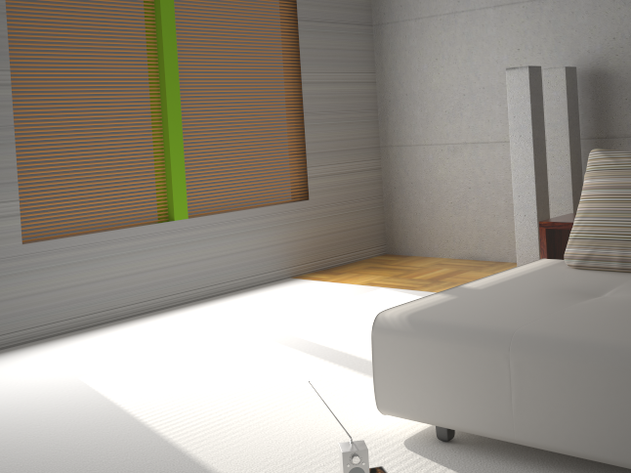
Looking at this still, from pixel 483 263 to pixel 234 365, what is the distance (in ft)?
11.3

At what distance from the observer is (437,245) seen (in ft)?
27.4

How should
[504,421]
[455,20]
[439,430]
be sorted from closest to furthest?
[504,421] < [439,430] < [455,20]

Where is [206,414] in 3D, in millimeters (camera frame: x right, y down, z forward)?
(-514, 838, 4240)

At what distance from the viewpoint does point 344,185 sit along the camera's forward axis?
8270 millimetres

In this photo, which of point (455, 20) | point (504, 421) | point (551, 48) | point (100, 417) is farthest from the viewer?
point (455, 20)

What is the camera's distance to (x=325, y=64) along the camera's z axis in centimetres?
801

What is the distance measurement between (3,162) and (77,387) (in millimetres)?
1771

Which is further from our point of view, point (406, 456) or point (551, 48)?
point (551, 48)

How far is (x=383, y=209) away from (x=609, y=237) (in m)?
4.52

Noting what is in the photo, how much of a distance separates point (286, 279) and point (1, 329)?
2.64 m

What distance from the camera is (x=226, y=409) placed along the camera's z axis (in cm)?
429

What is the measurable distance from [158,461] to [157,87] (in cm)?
376

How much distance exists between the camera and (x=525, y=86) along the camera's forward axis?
6399 mm

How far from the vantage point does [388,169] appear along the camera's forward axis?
8.62 m

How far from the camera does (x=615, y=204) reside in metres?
4.32

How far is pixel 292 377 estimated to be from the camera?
474 cm

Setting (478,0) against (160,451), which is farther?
(478,0)

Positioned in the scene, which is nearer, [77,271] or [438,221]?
[77,271]

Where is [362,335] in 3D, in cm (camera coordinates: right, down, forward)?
(30, 62, 554)

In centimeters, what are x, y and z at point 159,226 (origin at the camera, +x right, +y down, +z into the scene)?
(-120, -8, 672)

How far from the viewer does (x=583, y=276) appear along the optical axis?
13.9ft

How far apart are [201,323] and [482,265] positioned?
2.80 meters
